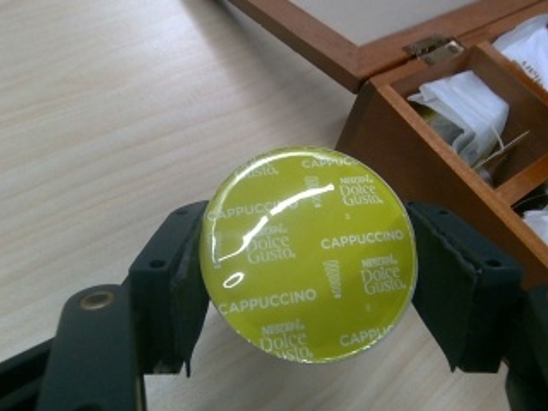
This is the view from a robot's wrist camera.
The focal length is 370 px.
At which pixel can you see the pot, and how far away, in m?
I don't see the pot anywhere in the frame.

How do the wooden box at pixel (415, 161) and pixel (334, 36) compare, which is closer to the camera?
It's the wooden box at pixel (415, 161).

